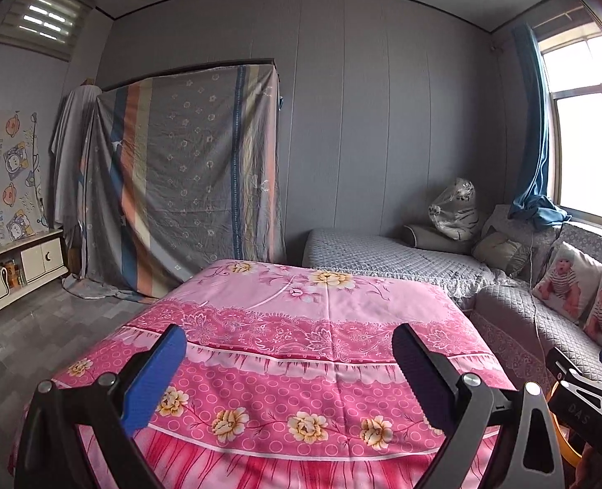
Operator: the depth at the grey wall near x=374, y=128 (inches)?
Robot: 74.5 in
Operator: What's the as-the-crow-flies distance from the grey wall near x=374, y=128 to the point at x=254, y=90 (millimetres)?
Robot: 1038 mm
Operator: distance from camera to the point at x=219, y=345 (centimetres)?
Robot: 38.4 cm
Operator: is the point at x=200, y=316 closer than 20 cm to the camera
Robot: No
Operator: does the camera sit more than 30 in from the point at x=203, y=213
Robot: Yes
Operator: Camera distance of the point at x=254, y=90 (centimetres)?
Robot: 135.4 cm
